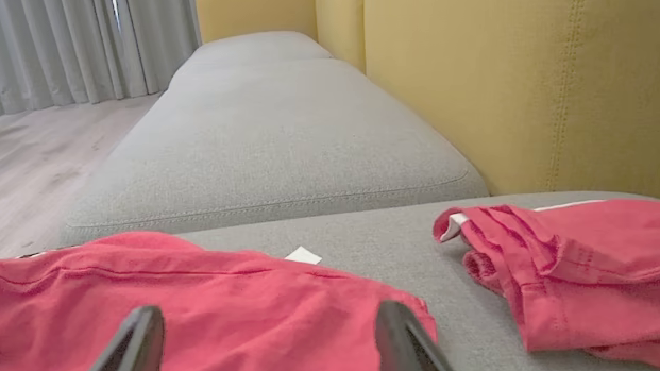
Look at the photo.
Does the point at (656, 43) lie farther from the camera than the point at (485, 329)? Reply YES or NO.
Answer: YES
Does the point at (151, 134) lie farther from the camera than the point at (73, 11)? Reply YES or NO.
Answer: NO
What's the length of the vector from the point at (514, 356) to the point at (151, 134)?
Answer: roughly 74.4 cm
